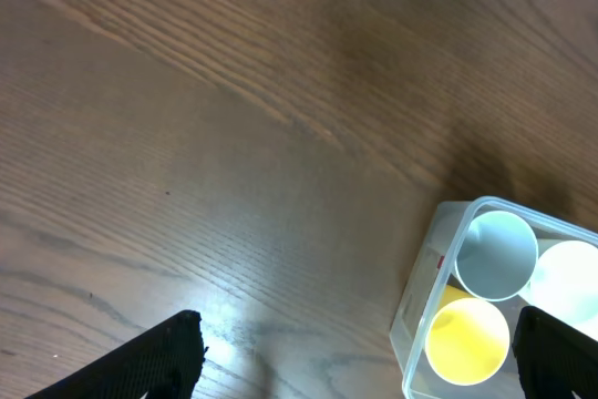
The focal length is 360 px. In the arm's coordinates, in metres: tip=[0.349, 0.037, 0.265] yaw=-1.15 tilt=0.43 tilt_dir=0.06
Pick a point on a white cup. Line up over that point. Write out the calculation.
White cup: pixel (497, 255)
Going straight down, the gripper lands at: (307, 217)
Error right in the image ~ 0.185 m
Error up in the image ~ -0.033 m
Image right, in the arm's axes = (cos(yaw), sin(yaw)) = (cos(-1.15), sin(-1.15)) = (0.408, -0.913)
Image up, in the arm's axes = (-sin(yaw), cos(yaw)) = (0.913, 0.408)
Move = error right * image right + error up * image up = 0.185 * (0.408, -0.913) + (-0.033) * (0.913, 0.408) = (0.045, -0.182) m
Target = tip + move = (0.349, 0.037) + (0.045, -0.182) = (0.394, -0.145) m
Length of the move = sqrt(0.045**2 + (-0.182)**2) = 0.187 m
Already lined up (within 0.02 m)? 0.187 >= 0.02, so no
